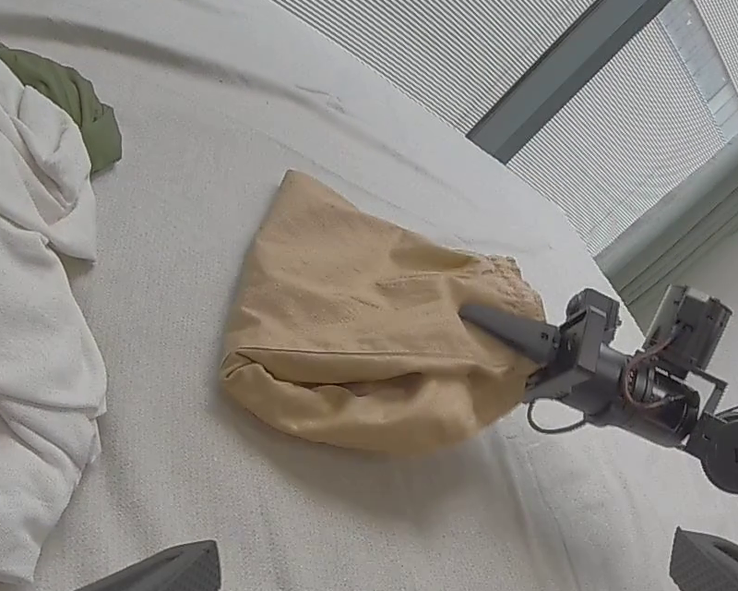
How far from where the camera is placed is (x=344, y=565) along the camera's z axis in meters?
0.237

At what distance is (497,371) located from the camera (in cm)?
32.0

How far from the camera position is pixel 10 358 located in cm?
17.0

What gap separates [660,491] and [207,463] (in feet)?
1.947

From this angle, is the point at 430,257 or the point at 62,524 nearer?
the point at 62,524

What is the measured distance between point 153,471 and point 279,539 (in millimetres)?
71

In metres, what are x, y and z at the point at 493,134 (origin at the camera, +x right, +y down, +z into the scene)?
(0.372, -0.493, 1.377)

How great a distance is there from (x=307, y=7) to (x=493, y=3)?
504mm

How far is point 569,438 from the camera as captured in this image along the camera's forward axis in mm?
475

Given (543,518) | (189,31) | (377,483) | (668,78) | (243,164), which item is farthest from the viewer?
(668,78)

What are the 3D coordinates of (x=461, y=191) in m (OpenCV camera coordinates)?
(0.163, -0.186, 0.830)

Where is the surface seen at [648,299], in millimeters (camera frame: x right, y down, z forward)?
(1177, 13, 1800)

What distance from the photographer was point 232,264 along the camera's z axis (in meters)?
0.336

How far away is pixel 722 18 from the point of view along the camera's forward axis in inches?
43.64

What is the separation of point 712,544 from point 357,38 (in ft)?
4.249

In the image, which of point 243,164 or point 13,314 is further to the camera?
point 243,164

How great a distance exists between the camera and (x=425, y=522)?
0.290 metres

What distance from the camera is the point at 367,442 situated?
278mm

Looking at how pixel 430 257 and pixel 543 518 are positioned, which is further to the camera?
pixel 430 257

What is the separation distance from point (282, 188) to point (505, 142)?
1.101 meters

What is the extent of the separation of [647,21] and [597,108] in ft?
0.995

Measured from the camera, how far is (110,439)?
0.207 metres

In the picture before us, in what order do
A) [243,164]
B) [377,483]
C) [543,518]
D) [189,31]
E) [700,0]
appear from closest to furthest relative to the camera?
[377,483], [543,518], [243,164], [189,31], [700,0]
